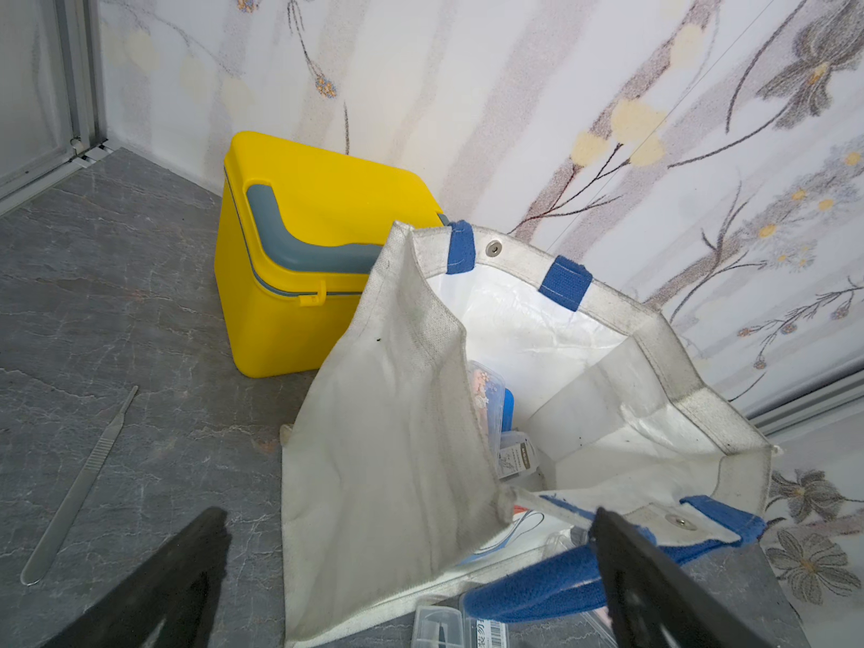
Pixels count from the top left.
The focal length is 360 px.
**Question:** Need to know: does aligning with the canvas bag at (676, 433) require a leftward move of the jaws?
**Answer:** No

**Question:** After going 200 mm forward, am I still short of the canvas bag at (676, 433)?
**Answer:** No

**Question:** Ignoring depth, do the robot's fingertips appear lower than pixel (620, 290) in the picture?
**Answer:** Yes

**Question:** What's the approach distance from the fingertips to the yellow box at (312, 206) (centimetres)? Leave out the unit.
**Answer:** 22.9

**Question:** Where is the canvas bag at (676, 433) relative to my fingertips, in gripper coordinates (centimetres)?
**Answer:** right: 21.8, down: 12.3, forward: 16.2

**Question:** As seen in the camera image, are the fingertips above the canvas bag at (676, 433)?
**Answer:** No

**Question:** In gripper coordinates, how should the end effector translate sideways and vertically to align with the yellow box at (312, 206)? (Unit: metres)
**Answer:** left: 0.076, up: 0.034

